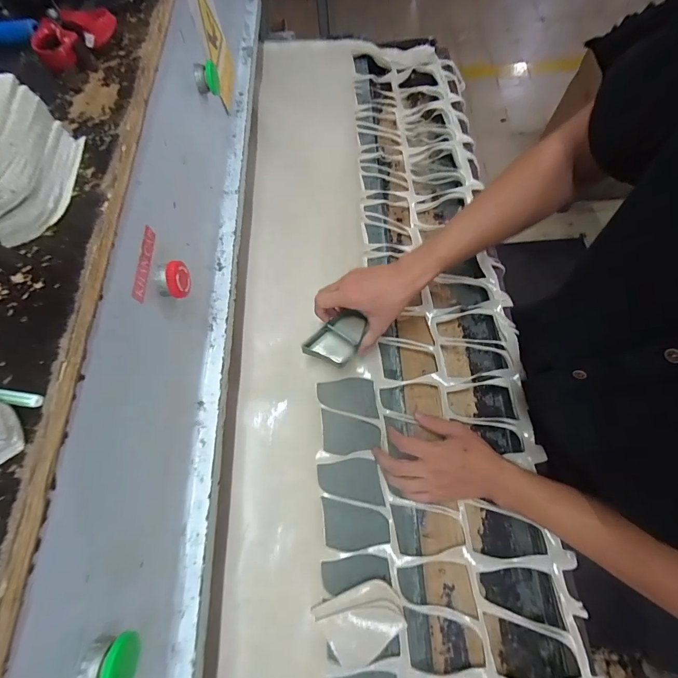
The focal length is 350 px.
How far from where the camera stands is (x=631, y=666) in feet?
3.957

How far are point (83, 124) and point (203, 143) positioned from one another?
0.654 ft

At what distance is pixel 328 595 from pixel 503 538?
0.794 feet

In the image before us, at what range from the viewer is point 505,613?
16.66 inches

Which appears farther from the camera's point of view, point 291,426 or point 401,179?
point 401,179

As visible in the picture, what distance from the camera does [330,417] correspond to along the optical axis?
524 millimetres

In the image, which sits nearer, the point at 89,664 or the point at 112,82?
the point at 89,664

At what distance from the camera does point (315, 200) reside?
66.9 centimetres

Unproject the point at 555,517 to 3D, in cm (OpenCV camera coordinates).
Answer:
(24.0, 19.8, 38.6)

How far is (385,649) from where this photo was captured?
424 millimetres

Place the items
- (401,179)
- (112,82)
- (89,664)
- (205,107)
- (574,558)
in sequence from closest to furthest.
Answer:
(89,664), (112,82), (574,558), (205,107), (401,179)

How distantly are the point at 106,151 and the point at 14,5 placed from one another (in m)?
0.308

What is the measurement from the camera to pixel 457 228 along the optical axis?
1.438ft

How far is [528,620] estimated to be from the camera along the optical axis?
0.414m

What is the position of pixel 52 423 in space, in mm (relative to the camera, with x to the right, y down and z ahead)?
(-186, 55, 226)

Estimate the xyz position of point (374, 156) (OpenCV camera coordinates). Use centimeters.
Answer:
(7.1, -36.4, 69.4)

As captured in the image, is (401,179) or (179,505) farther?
(401,179)

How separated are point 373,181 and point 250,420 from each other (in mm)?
504

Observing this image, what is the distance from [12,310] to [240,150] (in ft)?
1.532

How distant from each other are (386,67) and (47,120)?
29.41 inches

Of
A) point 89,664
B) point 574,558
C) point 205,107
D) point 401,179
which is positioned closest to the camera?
point 89,664

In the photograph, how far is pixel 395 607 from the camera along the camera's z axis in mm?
424

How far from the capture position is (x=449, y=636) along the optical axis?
429mm
